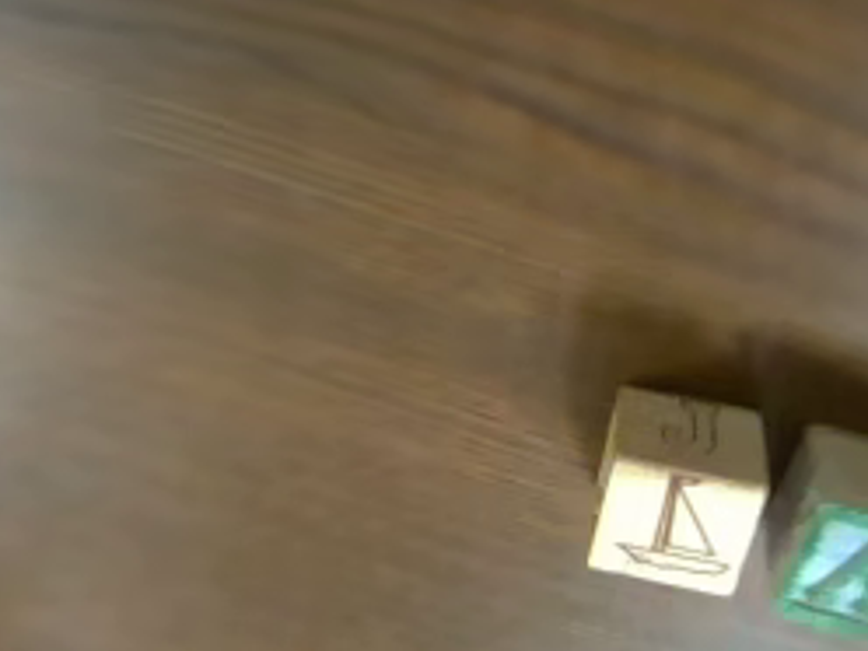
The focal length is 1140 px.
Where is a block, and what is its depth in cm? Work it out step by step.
Position in the image: (684, 453)
Edges: (662, 583), (699, 405)
Apparent size = sqrt((699 - 662)**2 + (583 - 405)**2) = 182 px
True size ~ 3.8 cm
Distance from the camera = focal length * true size / apparent size = 1140 * 3.8 / 182 = 23.8 cm
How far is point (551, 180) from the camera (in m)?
0.232
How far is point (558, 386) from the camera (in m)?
0.254
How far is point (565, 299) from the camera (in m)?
0.243
